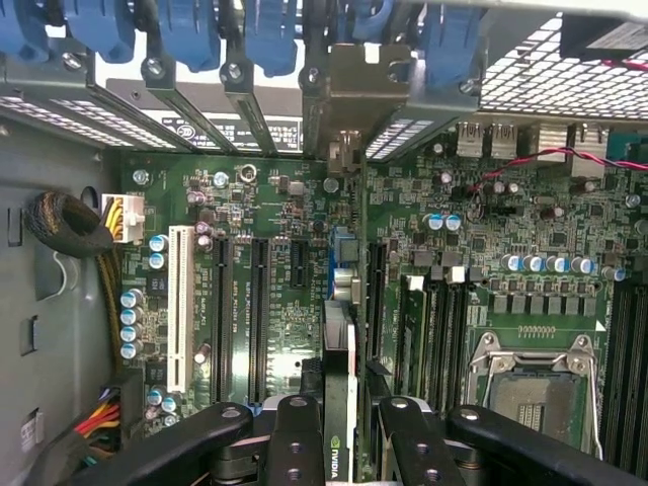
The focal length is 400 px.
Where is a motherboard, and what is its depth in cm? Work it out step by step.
Location: (484, 284)
Opposite edges: (122, 278), (612, 301)
Size in the image = √((612 - 122)² + (301 - 278)²) = 491 px
Physical size ≈ 27.2 cm
Distance from the camera = focal length · physical size / size in the image = 400 · 27.2 / 491 = 22.2 cm
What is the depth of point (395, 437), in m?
0.088
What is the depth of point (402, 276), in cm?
21.8
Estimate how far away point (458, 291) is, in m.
0.219
